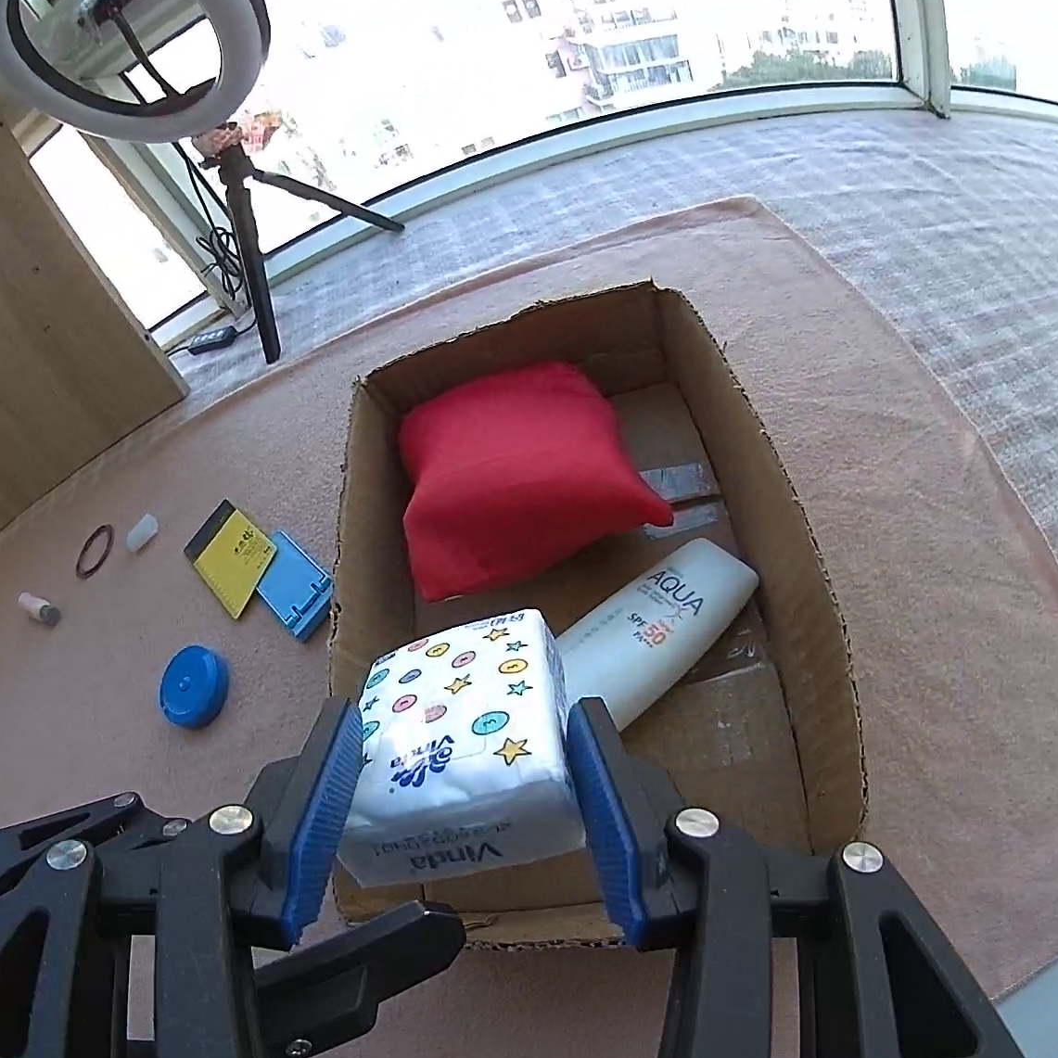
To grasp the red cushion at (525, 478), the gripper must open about 10cm.
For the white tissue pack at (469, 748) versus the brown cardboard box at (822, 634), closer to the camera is the white tissue pack.
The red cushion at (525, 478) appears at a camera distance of 22cm.
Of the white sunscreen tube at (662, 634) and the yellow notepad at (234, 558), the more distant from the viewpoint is the yellow notepad.
